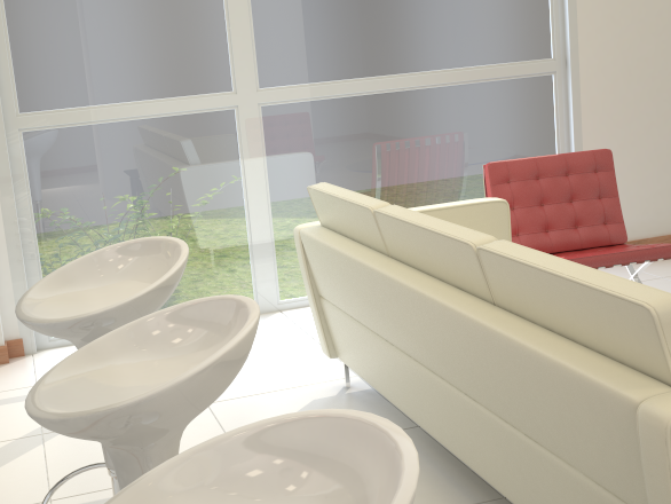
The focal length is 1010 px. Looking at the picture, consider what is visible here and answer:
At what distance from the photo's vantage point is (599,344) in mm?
2284

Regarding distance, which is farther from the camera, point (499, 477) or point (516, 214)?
point (516, 214)

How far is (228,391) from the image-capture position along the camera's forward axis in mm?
4537

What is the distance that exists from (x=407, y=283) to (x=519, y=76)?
331 centimetres

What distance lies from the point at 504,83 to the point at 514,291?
12.1 feet

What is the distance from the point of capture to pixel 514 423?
2.67 metres

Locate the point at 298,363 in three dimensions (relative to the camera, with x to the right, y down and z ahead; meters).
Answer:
(-0.18, 0.53, 4.85)

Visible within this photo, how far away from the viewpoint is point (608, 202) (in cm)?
532

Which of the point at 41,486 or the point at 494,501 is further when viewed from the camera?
the point at 41,486

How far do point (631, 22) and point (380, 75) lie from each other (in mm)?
1629

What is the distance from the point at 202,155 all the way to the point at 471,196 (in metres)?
1.66

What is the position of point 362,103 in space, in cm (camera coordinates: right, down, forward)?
(15, -85, 582)

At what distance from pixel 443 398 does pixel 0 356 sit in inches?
116

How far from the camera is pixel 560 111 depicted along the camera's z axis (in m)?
6.21

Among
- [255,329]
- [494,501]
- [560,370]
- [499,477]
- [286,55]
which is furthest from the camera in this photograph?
[286,55]

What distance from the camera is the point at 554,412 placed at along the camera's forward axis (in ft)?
7.86

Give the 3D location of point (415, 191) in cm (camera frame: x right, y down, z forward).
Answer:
(47, -36, 601)

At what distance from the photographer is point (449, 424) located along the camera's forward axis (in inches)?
126

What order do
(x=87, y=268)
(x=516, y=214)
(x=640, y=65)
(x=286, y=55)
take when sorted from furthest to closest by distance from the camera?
(x=640, y=65) → (x=286, y=55) → (x=516, y=214) → (x=87, y=268)

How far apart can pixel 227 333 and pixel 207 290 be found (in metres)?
3.81

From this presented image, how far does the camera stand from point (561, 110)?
621 cm

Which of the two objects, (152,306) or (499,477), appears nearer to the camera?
(152,306)

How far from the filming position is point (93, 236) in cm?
546
